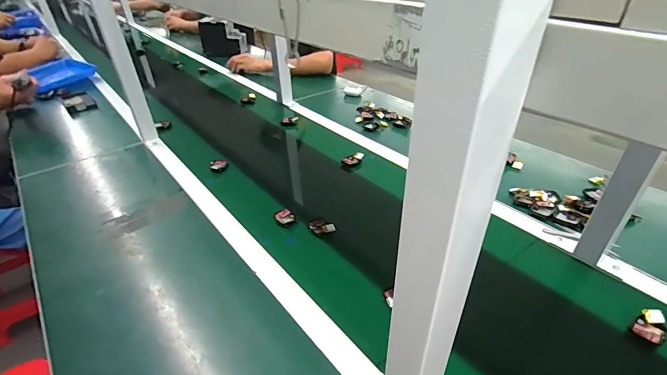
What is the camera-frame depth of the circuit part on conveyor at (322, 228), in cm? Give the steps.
Edges: (308, 227), (336, 228)
Real size parallel to the image plane ≈ 5.3 cm
Size in the image = sqrt((336 - 308)^2 + (228 - 227)^2) = 28 px
Focal length ≈ 370 px
Depth = focal length * real size / size in the image = 370 * 5.3 / 28 = 70.0 cm
